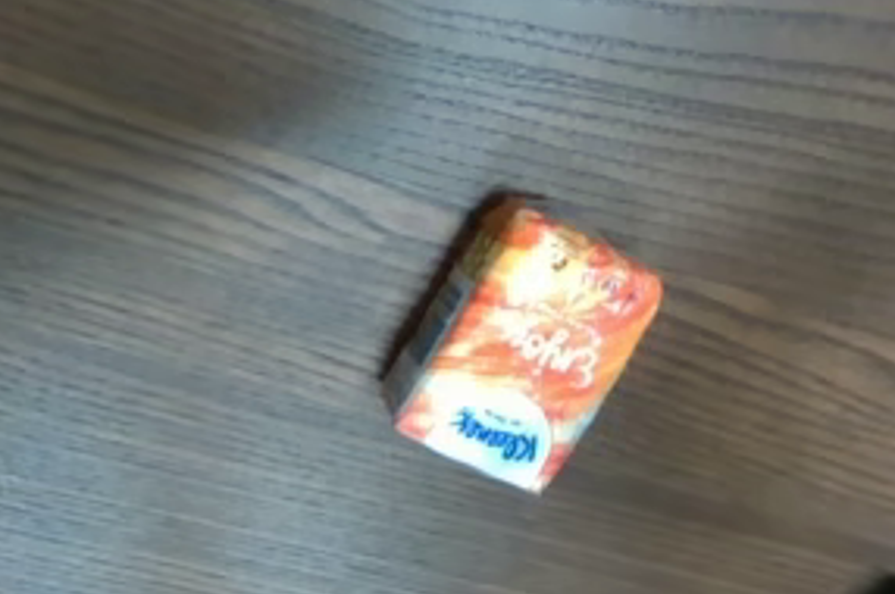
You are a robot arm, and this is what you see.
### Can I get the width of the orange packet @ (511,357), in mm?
57 millimeters wide.

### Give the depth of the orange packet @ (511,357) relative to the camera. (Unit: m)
Around 0.286 meters.

